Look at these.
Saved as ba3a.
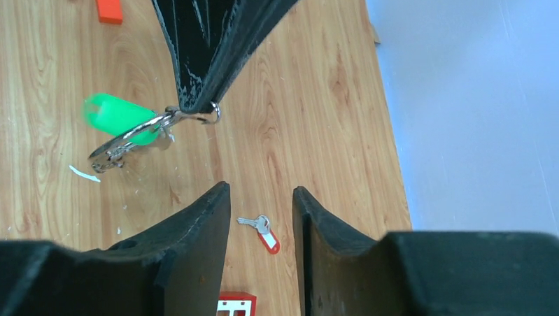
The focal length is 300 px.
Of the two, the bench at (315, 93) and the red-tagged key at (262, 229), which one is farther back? the bench
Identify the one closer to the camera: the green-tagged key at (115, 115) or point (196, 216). point (196, 216)
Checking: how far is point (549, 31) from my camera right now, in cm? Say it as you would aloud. forty-eight centimetres
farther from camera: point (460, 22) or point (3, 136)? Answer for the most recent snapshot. point (460, 22)
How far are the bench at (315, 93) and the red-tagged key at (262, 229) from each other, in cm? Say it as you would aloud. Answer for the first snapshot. twenty-seven centimetres
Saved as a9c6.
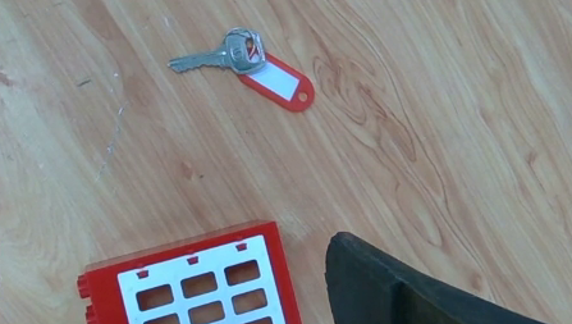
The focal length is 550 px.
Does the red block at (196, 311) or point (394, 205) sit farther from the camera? point (394, 205)
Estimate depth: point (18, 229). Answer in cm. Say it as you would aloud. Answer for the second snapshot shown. twenty-six centimetres
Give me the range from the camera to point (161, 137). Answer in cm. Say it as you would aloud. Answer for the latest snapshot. twenty-nine centimetres
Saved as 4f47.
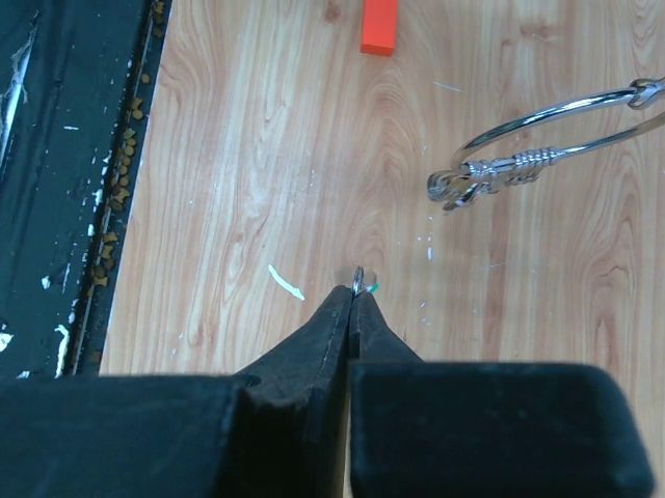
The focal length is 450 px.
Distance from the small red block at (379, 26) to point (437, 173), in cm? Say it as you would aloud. twelve centimetres
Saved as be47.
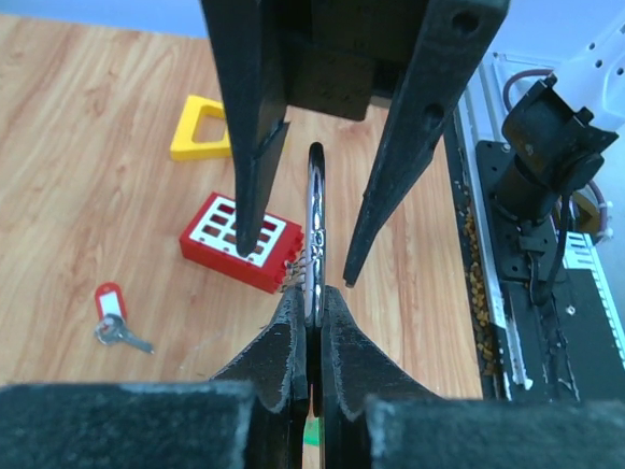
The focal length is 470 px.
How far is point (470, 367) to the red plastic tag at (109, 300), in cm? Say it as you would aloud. thirty-three centimetres
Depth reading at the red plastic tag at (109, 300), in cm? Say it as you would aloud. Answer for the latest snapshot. forty-one centimetres
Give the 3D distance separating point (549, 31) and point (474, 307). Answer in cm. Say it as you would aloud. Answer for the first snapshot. sixty-four centimetres
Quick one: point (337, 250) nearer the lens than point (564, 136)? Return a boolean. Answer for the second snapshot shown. true
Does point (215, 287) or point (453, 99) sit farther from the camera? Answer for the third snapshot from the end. point (453, 99)
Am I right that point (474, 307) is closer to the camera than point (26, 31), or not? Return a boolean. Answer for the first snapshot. true
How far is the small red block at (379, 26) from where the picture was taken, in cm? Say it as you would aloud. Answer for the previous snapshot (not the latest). thirty-three centimetres
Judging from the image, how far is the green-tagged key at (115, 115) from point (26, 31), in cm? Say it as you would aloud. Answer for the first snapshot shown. twenty-four centimetres
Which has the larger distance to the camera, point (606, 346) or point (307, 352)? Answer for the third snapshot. point (606, 346)
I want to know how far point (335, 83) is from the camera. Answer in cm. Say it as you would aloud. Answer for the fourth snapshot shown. twenty centimetres
